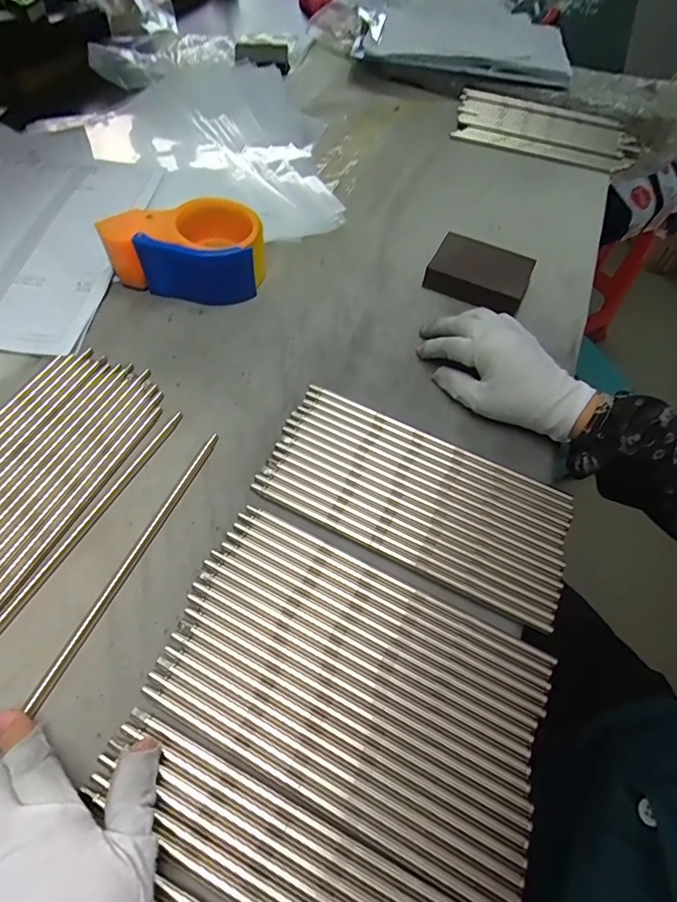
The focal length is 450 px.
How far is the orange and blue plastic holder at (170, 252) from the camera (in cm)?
42.2
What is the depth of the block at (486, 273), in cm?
45.7
